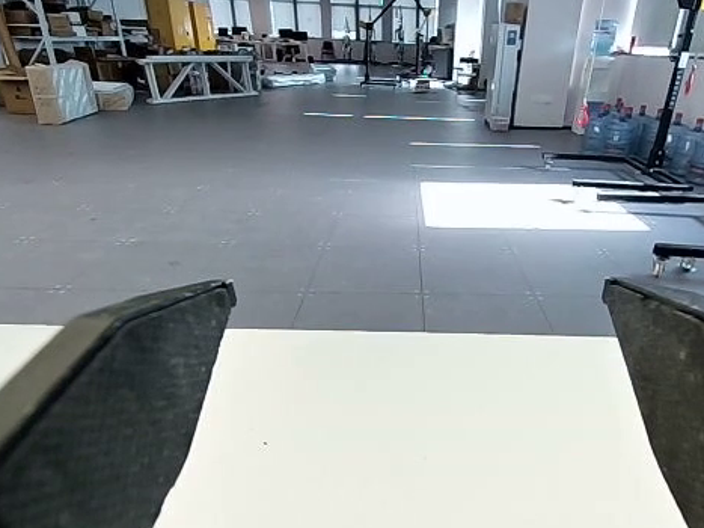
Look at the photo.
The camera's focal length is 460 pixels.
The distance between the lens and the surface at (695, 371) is 2.5 inches.
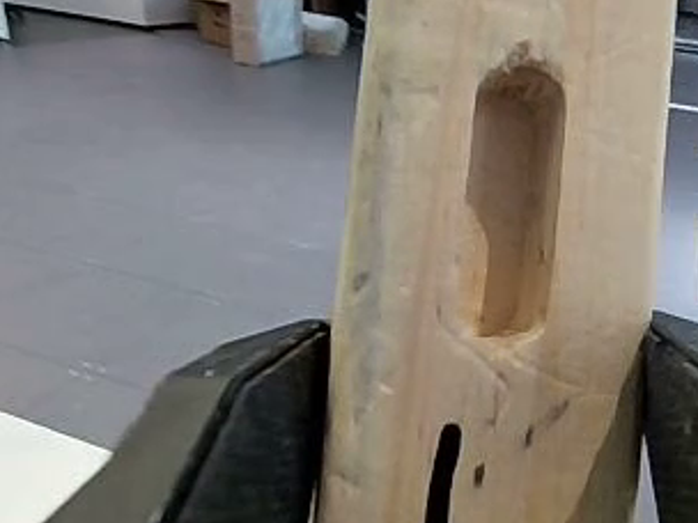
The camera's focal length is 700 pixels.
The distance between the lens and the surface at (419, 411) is 3.2 inches.
